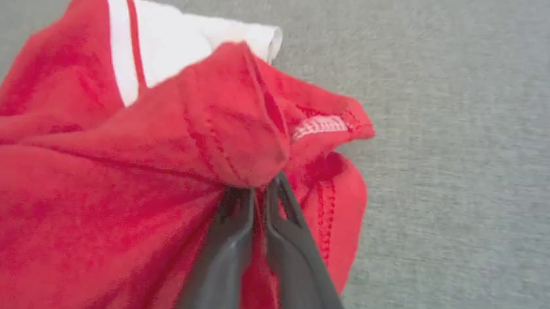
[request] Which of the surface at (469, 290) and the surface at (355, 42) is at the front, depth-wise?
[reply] Looks like the surface at (469, 290).
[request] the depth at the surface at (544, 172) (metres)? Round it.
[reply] About 0.15 m.
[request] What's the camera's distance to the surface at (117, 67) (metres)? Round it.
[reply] About 0.15 m from the camera.
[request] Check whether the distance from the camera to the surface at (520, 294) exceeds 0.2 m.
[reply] No
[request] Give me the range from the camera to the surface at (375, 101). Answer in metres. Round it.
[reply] Roughly 0.16 m.
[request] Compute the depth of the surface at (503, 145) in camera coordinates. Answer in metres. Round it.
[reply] Approximately 0.15 m.
